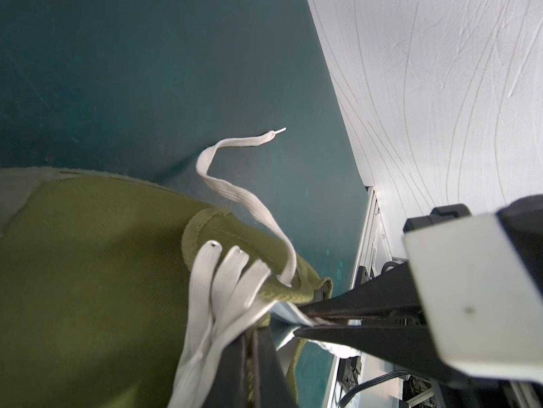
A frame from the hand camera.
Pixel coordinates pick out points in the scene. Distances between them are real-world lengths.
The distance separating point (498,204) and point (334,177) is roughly 368 mm.
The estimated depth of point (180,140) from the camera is 155 mm.
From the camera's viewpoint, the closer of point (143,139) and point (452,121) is point (143,139).
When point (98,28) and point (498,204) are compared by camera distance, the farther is point (498,204).
